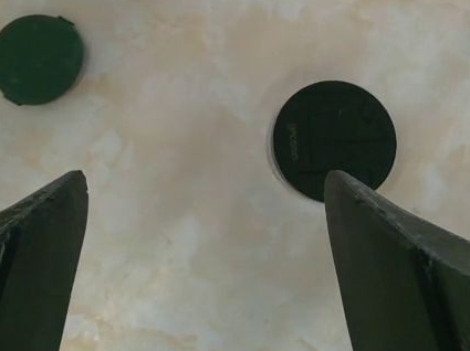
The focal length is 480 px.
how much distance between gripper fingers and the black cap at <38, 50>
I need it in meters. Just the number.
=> 0.158
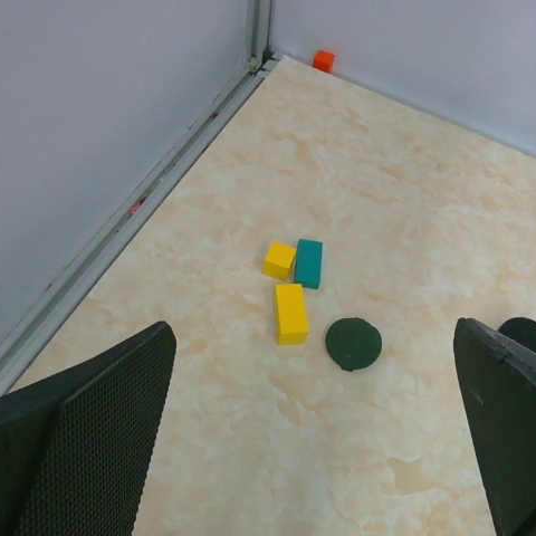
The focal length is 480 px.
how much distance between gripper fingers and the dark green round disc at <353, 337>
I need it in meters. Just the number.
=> 0.307
